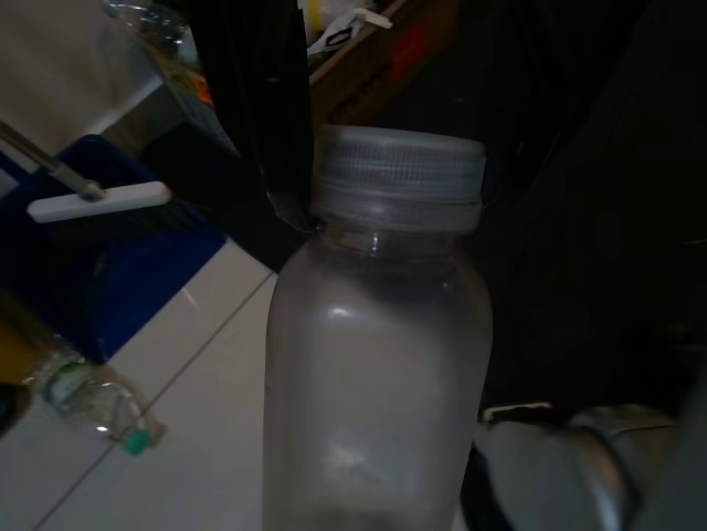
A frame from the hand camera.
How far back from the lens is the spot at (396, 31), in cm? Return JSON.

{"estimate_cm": 56.9}

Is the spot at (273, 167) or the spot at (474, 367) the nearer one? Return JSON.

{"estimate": "spot at (273, 167)"}

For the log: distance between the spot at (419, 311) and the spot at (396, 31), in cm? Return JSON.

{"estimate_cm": 57.4}

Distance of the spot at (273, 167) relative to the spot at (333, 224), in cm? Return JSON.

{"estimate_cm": 1.8}

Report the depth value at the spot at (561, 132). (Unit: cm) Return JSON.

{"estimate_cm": 7.4}

